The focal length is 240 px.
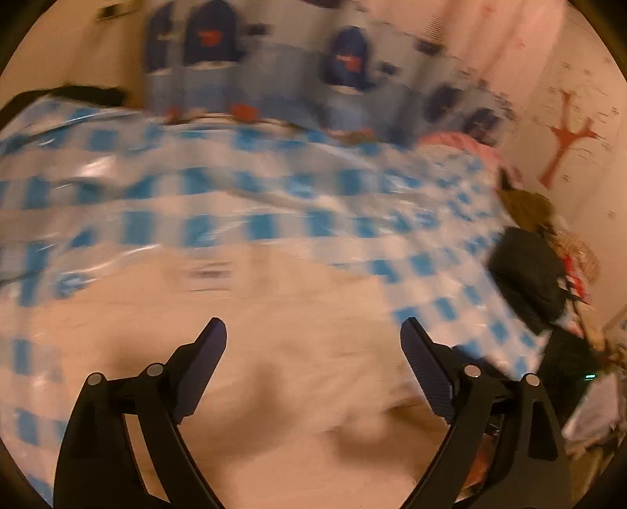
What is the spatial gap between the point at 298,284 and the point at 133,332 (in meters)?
0.236

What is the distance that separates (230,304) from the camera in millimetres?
302

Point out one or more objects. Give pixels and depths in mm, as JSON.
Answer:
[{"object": "blue-and-white checked cover", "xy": [251, 188], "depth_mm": 421}, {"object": "cream padded jacket", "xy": [298, 313], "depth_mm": 319}]

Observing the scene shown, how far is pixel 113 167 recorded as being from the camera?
0.280 meters

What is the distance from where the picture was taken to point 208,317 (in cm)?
27.6

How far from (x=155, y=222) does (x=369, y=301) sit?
369 millimetres

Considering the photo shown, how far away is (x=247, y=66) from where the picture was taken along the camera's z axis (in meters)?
0.520

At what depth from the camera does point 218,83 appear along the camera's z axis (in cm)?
53.5

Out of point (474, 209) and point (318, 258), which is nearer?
point (318, 258)

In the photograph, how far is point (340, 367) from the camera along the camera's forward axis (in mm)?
283

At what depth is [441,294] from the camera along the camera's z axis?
44.3 cm

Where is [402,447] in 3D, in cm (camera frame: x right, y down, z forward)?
(11.5, 24.2, 21.6)

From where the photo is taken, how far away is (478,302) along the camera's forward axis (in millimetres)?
448

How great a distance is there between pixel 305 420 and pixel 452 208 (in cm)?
64.2

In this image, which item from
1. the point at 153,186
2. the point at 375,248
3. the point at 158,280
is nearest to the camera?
the point at 158,280

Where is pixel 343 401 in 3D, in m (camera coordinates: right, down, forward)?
(0.039, 0.177, 0.251)

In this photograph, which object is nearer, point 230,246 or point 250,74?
point 230,246

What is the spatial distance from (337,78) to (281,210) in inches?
18.43
